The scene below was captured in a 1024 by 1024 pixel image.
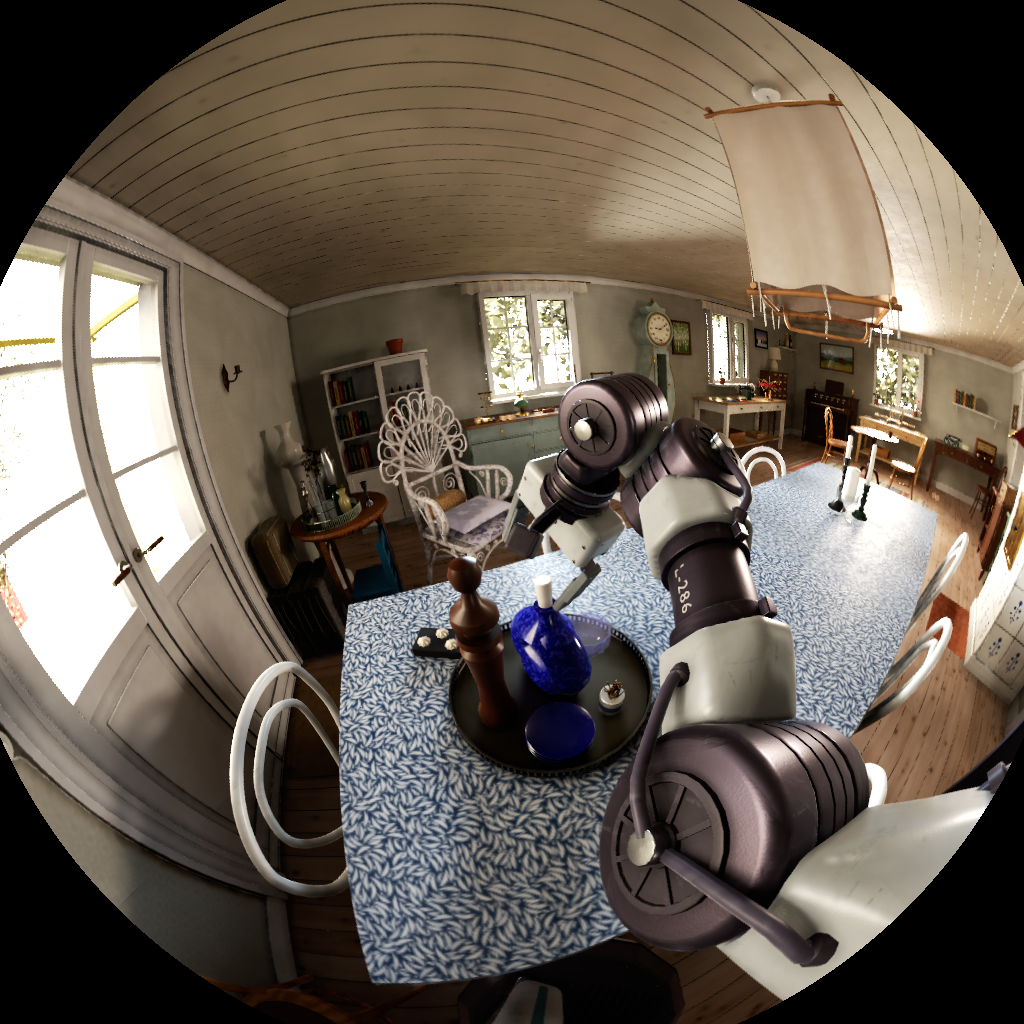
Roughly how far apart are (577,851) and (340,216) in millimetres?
2253

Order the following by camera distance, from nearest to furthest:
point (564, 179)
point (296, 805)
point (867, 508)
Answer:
point (296, 805) → point (867, 508) → point (564, 179)

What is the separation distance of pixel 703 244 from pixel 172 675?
3730 millimetres

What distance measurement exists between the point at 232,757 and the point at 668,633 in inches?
34.86

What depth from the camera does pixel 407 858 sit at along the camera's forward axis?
0.898ft

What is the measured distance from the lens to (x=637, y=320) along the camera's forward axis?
3.211 metres

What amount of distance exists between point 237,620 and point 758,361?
6834 millimetres

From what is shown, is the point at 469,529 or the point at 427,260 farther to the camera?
the point at 427,260

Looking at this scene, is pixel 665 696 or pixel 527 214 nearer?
pixel 665 696

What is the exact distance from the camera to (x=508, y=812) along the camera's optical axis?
348 mm

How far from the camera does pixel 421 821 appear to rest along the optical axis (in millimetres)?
333

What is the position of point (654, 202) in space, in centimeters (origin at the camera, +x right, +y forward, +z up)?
(78.6, 118.0, 170.8)

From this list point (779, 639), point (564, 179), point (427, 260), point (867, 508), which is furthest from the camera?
point (427, 260)

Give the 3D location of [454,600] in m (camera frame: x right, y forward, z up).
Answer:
(-0.147, 0.831, -0.226)

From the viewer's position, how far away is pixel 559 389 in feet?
10.770

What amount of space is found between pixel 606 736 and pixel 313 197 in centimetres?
200.2

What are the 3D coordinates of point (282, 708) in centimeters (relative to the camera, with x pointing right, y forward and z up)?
(-50.9, 53.6, -43.6)

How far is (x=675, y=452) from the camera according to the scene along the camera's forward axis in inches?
7.83

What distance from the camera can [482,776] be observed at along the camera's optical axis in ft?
1.338

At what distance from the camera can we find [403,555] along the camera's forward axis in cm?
258.3

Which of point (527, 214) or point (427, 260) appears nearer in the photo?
point (527, 214)

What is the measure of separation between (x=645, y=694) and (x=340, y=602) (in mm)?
1790

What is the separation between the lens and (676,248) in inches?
73.64
